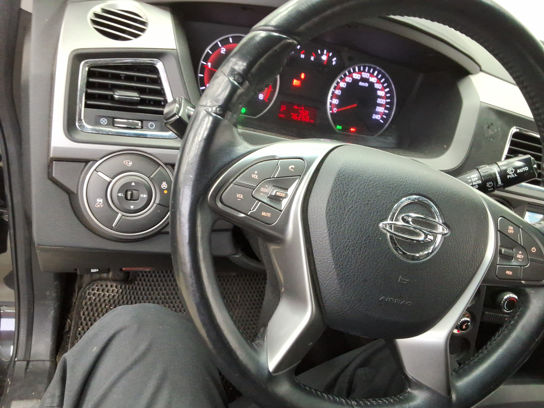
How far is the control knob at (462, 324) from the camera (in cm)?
71.5
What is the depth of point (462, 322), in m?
0.703
